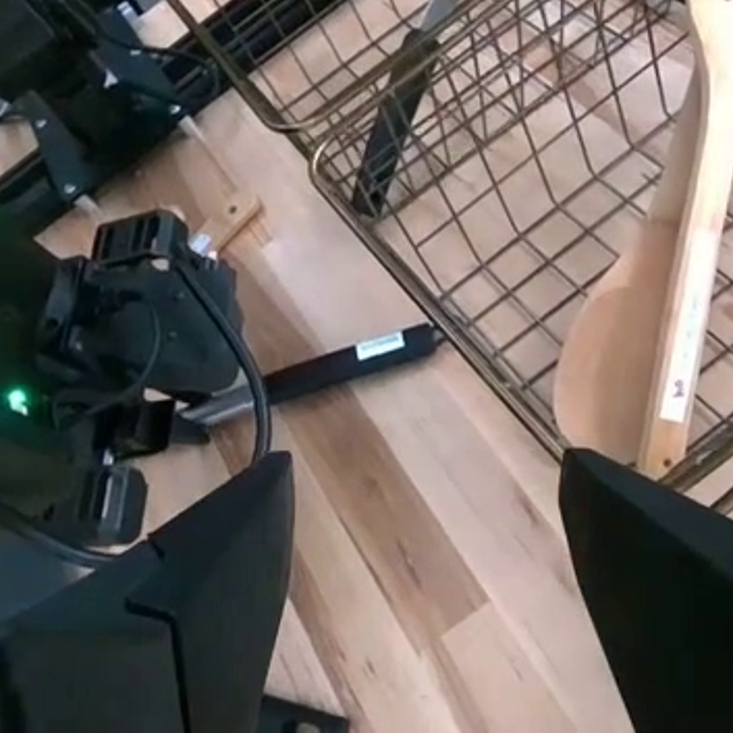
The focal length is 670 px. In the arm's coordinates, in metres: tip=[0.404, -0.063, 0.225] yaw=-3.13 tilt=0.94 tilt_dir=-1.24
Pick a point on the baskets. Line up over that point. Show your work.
Baskets: at (572, 237)
Spot straight below the gripper: (608, 639)
Error right in the picture ≈ 0.014 m (as if seen from straight overhead; perspective puts the point's pixel left of the landing spot)
Error up in the picture ≈ 0.212 m
Picture right, in the arm's axes = (cos(yaw), sin(yaw)) = (cos(-3.13), sin(-3.13)) = (-1.000, -0.012)
Picture up, in the arm's axes = (-sin(yaw), cos(yaw)) = (0.012, -1.000)
Move = error right × picture right + error up × picture up = 0.014 × (-1.000, -0.012) + 0.212 × (0.012, -1.000) = (-0.011, -0.212) m
Goal = tip + move = (0.404, -0.063) + (-0.011, -0.212) = (0.393, -0.275) m
Length of the move = √((-0.011)² + (-0.212)²) = 0.212 m
Lined up before the move (within 0.02 m)? 0.212 ≥ 0.02, so no
